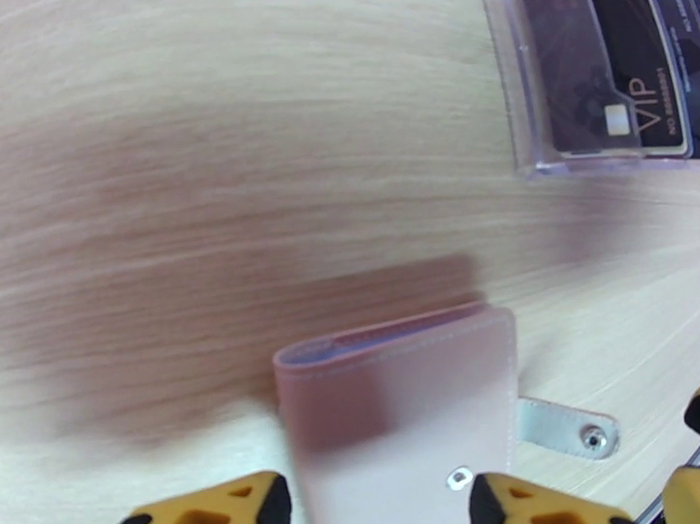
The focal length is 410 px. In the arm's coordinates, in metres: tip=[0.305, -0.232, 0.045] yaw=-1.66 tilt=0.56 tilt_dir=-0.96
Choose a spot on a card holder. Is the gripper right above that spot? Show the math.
Card holder: at (401, 408)
Where the gripper would land: (355, 460)
Gap right in the image: about 0.013 m
Gap up in the image: about 0.013 m
Image right, in the arm's axes = (cos(yaw), sin(yaw)) = (cos(-1.66), sin(-1.66)) = (-0.089, -0.996)
Image up, in the arm's axes = (-sin(yaw), cos(yaw)) = (0.996, -0.089)
Move = gap right * image right + gap up * image up = 0.013 * (-0.089, -0.996) + 0.013 * (0.996, -0.089) = (0.012, -0.014) m
Goal = tip + move = (0.305, -0.232) + (0.012, -0.014) = (0.317, -0.246) m
Distance to move = sqrt(0.012^2 + (-0.014)^2) = 0.018 m
Lined up (within 0.02 m)? 0.018 < 0.02, so yes
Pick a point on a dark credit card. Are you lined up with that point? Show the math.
Dark credit card: at (636, 46)
Where the gripper would land: (355, 460)
Gap right in the image: about 0.093 m
Gap up in the image: about 0.133 m
Image right, in the arm's axes = (cos(yaw), sin(yaw)) = (cos(-1.66), sin(-1.66)) = (-0.089, -0.996)
Image up, in the arm's axes = (-sin(yaw), cos(yaw)) = (0.996, -0.089)
Move = gap right * image right + gap up * image up = 0.093 * (-0.089, -0.996) + 0.133 * (0.996, -0.089) = (0.124, -0.104) m
Goal = tip + move = (0.305, -0.232) + (0.124, -0.104) = (0.429, -0.336) m
Distance to move = sqrt(0.124^2 + (-0.104)^2) = 0.162 m
Lined up (within 0.02 m)? 0.162 >= 0.02, so no
